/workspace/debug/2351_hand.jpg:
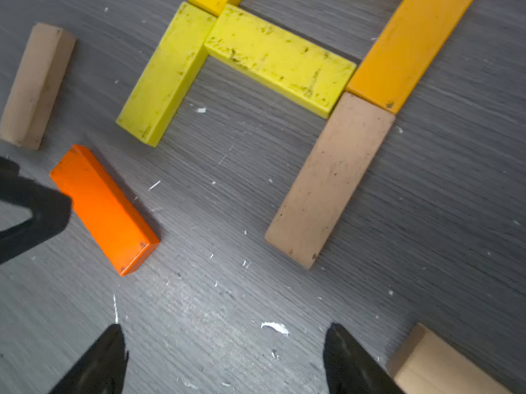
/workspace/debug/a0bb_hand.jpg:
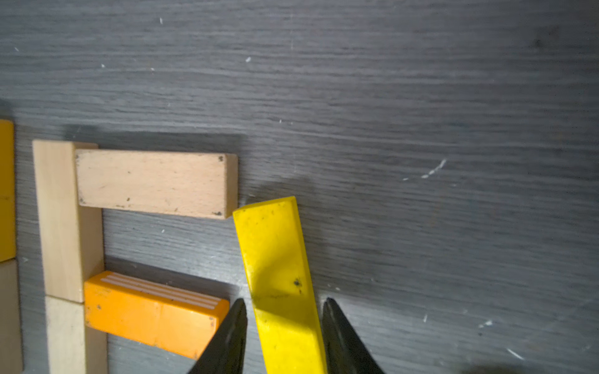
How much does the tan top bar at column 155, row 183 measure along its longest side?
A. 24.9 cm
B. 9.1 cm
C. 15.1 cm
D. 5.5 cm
B
